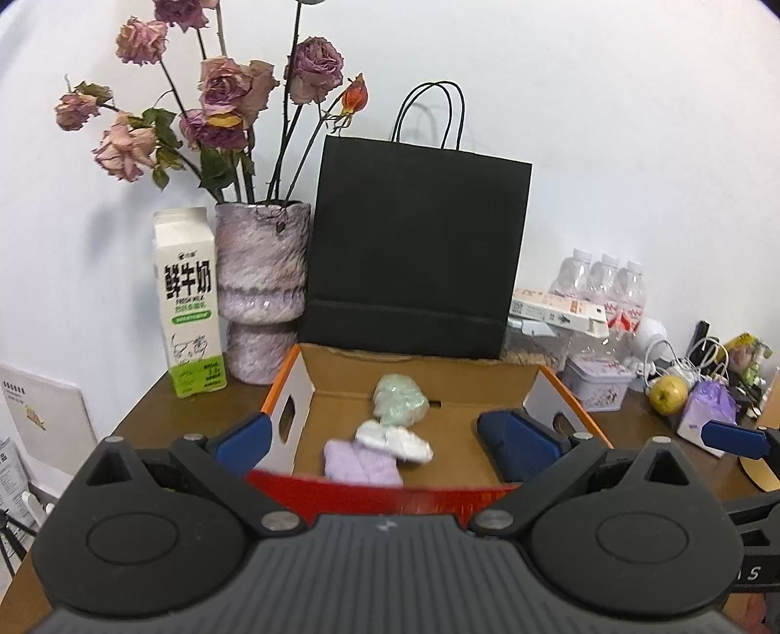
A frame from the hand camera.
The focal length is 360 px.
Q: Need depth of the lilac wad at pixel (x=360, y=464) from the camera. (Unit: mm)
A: 290 mm
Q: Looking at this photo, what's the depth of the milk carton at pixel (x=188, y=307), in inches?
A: 15.1 in
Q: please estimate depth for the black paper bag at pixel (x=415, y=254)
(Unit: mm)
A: 422 mm
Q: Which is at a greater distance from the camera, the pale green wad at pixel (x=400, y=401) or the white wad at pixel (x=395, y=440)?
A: the pale green wad
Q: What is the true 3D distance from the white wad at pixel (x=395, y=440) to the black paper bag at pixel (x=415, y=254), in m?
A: 0.218 m
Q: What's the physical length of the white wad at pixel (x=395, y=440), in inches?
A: 3.0 in
